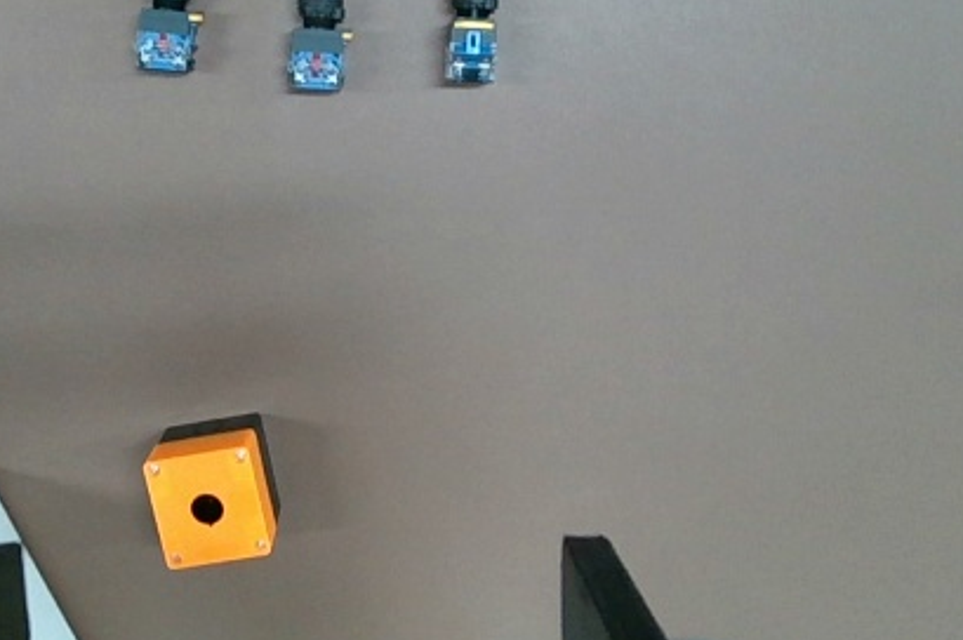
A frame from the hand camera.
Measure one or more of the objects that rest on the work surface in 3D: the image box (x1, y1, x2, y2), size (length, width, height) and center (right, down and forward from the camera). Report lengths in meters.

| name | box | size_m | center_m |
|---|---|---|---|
| orange box | [144, 414, 278, 569] | [0.084, 0.081, 0.062] | [-0.181, 0.114, 0.632] |

